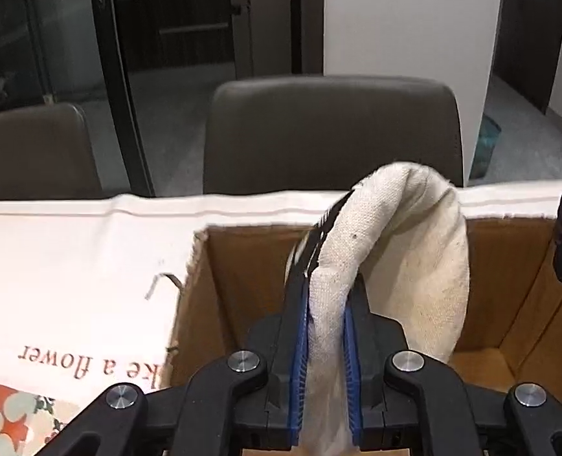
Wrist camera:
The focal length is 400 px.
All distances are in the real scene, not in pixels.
[request] Calculate the distance from the spot at 30,81 to the spot at 502,348. Answer in a sentence.
[reply] The spot at 30,81 and the spot at 502,348 are 175.4 centimeters apart.
[request] The spot at 476,293 and the spot at 556,123: how much farther off is the second one? Answer in a sentence.
[reply] How much farther the spot at 556,123 is than the spot at 476,293 from the camera: 192.5 centimeters.
[request] Does the spot at 105,140 lie beyond 61 centimeters of the camera?
[reply] yes
[request] From this vantage point, how far off is the spot at 482,217? Answer in a sentence.
[reply] From where the picture was taken, the spot at 482,217 is about 21.9 centimeters away.
[request] Taking depth into account, what's the distance between the spot at 556,123 and the spot at 482,217? Answer in a sentence.
[reply] The 3D distance between the spot at 556,123 and the spot at 482,217 comes to 271.2 centimeters.
